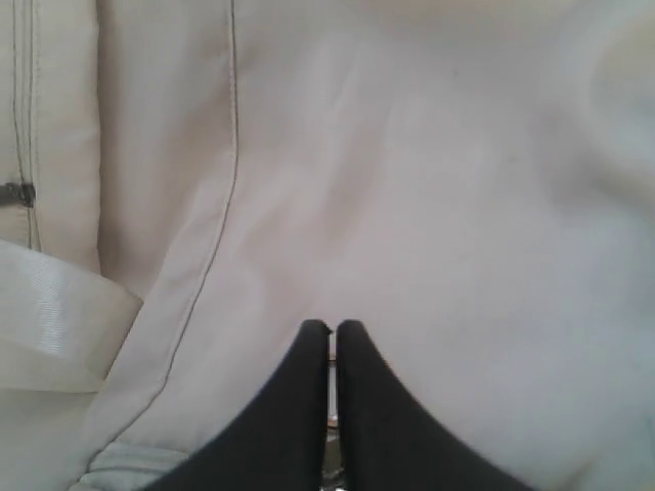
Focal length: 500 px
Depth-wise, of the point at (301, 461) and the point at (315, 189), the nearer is the point at (301, 461).
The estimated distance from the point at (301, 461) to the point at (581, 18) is 20.3 centimeters.
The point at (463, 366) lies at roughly 19.7 centimeters from the camera.
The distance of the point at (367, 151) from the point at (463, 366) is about 9.9 centimeters.
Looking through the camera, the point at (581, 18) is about 20.0 centimeters away.
